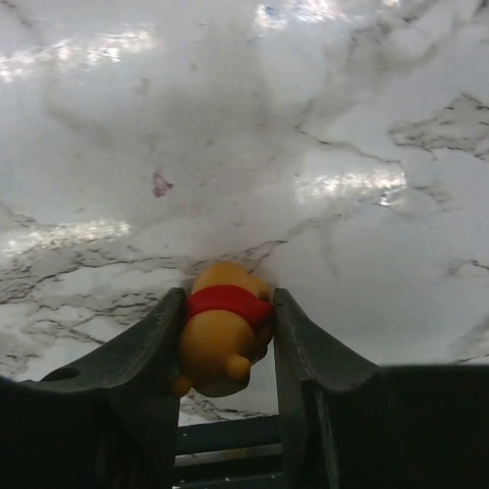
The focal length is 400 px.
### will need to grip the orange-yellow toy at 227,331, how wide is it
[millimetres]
29

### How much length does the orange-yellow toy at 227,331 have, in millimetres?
46

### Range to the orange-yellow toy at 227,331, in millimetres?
117

